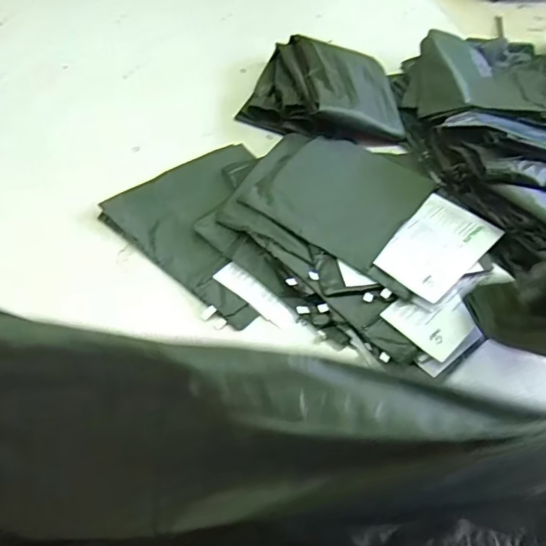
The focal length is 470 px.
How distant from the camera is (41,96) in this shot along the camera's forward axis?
899 mm

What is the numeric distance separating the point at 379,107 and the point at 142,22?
2.064ft

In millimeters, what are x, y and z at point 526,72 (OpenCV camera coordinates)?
(566, -448, 1038)

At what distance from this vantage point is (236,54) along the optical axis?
3.460ft

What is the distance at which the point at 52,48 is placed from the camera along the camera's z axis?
1.004 meters

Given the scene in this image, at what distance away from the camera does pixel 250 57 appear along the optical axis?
104.7 centimetres

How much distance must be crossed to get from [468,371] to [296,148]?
0.472 metres

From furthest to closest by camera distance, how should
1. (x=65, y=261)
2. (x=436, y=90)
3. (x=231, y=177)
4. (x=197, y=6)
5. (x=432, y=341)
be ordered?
(x=197, y=6)
(x=436, y=90)
(x=231, y=177)
(x=65, y=261)
(x=432, y=341)

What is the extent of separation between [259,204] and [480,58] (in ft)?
2.275

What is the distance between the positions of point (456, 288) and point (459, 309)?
3.5 centimetres

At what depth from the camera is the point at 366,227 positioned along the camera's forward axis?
719mm

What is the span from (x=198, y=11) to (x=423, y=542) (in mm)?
1211

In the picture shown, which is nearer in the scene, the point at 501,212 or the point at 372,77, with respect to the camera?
the point at 501,212

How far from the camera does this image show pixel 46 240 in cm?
70.7

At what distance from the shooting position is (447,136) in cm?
84.0

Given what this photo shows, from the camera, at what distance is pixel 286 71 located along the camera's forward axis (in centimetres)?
93.3

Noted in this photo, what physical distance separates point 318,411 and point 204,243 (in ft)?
1.798

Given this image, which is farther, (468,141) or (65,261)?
(468,141)

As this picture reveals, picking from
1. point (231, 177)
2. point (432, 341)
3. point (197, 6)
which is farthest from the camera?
point (197, 6)

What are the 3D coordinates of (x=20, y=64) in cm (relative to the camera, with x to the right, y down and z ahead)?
(-52.4, -43.2, 96.3)

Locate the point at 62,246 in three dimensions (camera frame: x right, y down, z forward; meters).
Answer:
(-0.317, -0.040, 0.703)

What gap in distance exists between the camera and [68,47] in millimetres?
1010

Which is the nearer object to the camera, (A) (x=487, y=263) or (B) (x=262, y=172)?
(A) (x=487, y=263)
